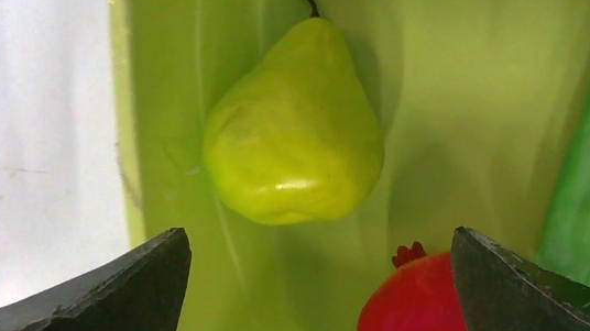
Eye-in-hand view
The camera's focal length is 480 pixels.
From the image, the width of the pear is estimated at 6.8 cm.
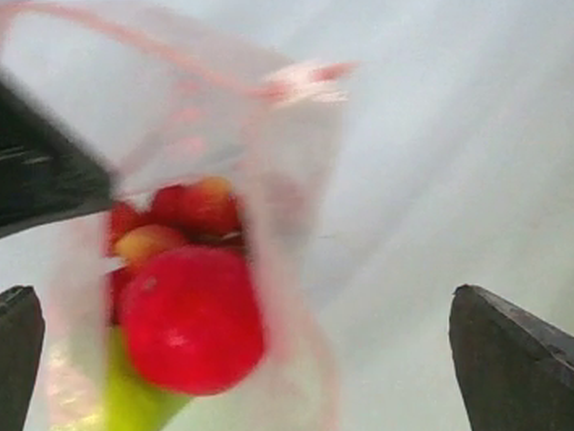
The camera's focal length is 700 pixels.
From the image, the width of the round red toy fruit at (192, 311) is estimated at 6.5 cm.
